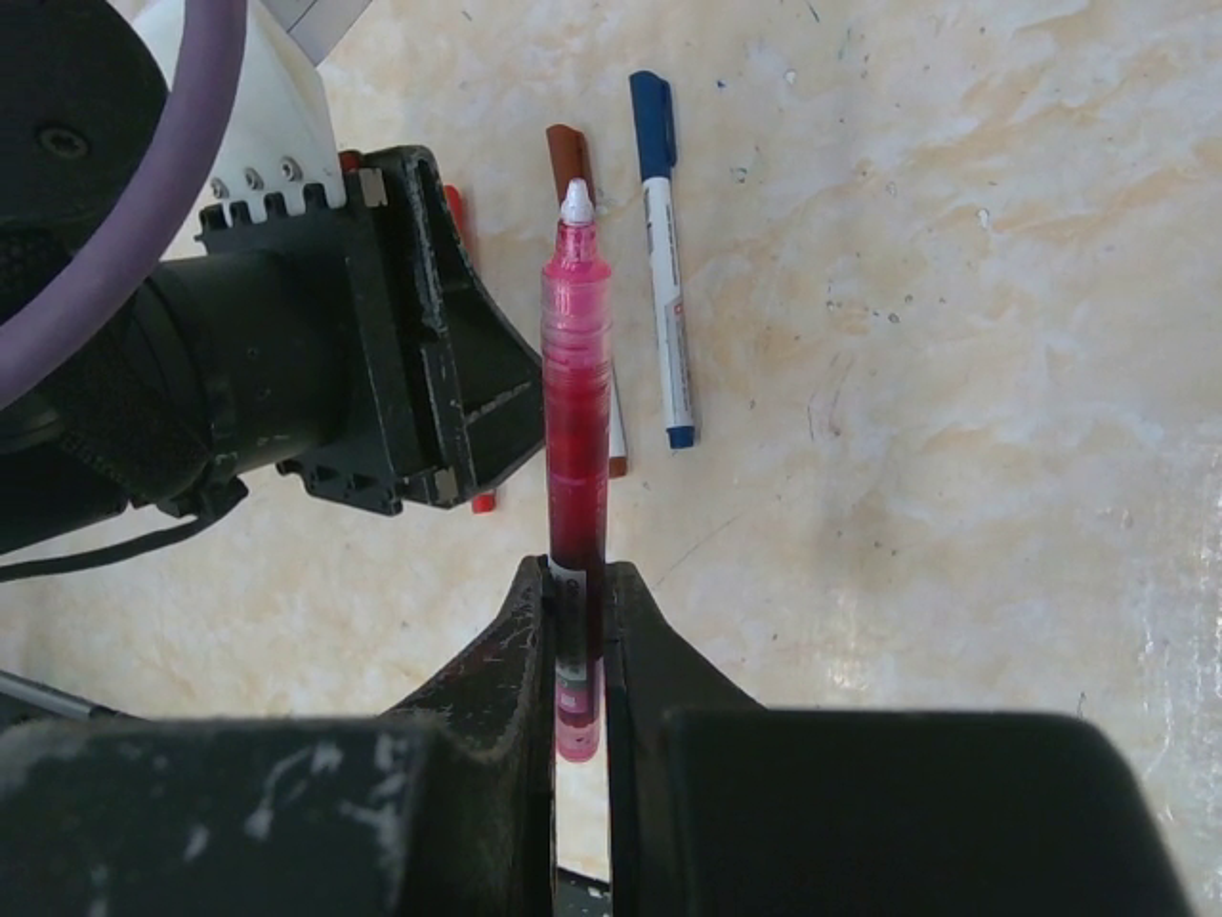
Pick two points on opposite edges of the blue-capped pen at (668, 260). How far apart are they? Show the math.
True span: about 13.9 cm
Edge pixels: (649, 74), (687, 446)
Span in pixels = sqrt((687 - 649)^2 + (446 - 74)^2) = 374 px
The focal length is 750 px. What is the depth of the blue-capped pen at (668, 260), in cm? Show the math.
Depth = focal length * true span / span in pixels = 750 * 13.9 / 374 = 27.9 cm
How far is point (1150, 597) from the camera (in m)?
0.21
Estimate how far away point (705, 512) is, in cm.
27.4
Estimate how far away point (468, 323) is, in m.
0.23
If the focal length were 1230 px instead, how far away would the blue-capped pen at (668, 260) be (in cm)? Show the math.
Depth = focal length * true span / span in pixels = 1230 * 13.9 / 374 = 45.7 cm
